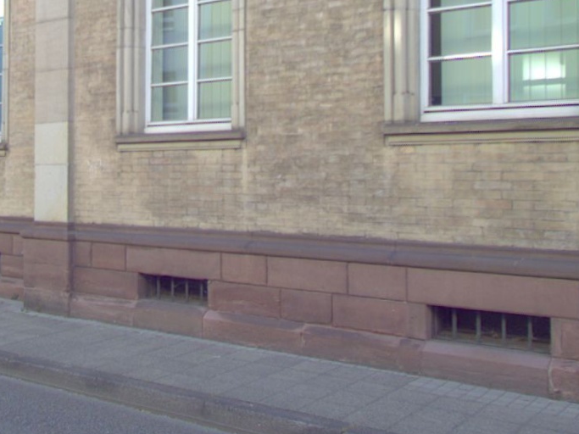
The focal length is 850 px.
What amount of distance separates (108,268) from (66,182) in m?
1.01

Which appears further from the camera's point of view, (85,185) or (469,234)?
(85,185)

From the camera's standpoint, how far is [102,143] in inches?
328

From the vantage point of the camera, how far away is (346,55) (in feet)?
22.5

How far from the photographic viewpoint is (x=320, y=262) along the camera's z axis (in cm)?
698

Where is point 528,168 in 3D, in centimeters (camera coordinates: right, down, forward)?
(158, -34, 622)

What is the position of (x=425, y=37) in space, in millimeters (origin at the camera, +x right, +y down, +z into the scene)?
(1016, -1343, 6761)

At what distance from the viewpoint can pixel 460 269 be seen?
6.40 metres

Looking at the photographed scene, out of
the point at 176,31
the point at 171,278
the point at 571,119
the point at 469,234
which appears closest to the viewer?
the point at 571,119

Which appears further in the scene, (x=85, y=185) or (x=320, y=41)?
(x=85, y=185)

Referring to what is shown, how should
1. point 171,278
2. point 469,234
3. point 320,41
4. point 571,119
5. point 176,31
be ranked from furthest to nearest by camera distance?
point 176,31
point 171,278
point 320,41
point 469,234
point 571,119

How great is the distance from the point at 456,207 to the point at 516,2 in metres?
1.52

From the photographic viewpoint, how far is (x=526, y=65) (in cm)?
683

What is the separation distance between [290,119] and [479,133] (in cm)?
155

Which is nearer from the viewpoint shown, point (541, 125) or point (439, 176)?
point (541, 125)

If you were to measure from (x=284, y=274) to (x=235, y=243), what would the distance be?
55cm

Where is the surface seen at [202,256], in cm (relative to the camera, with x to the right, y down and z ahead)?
(-79, 35, 765)

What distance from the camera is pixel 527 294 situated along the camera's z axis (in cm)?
615

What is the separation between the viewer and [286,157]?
7.23 meters

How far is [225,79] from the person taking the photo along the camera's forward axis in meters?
7.87

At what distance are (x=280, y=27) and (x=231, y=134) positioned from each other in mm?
988

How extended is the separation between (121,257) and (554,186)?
395 cm

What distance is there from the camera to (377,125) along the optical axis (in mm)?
6776
